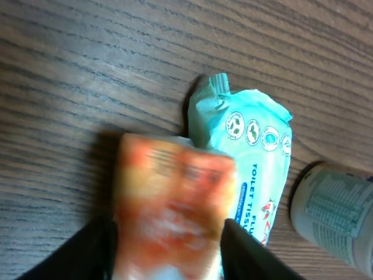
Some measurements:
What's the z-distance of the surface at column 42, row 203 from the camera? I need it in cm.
roughly 11.5 centimetres
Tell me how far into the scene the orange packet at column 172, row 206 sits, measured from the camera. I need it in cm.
roughly 9.8 centimetres
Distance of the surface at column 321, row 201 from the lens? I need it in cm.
roughly 18.9 centimetres
